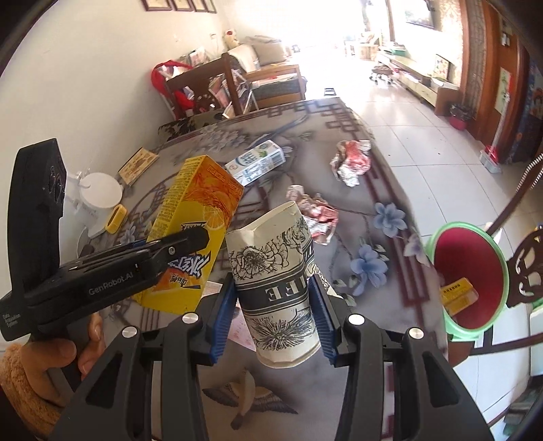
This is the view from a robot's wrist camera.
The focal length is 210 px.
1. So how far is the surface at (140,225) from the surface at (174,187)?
38.3 cm
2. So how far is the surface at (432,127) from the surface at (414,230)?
211.4 cm
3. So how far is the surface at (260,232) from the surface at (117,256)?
7.5 cm
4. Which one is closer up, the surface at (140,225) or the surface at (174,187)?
The surface at (174,187)
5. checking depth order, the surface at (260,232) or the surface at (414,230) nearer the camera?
The surface at (260,232)
